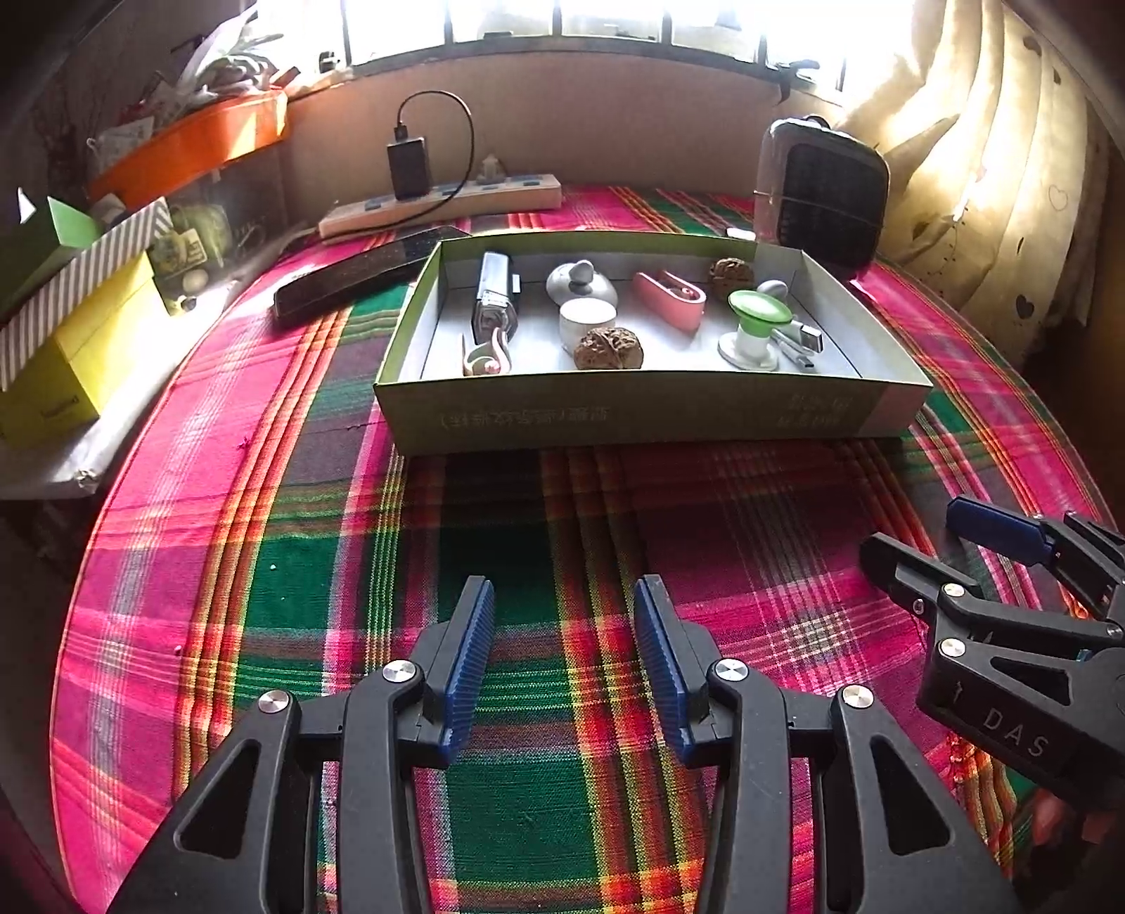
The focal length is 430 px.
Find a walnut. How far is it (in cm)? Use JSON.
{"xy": [607, 347], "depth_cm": 16.6}
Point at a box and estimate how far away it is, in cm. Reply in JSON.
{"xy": [865, 385], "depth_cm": 14.2}
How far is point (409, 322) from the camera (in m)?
0.17
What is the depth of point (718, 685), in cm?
7.3
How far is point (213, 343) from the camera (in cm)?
23.8
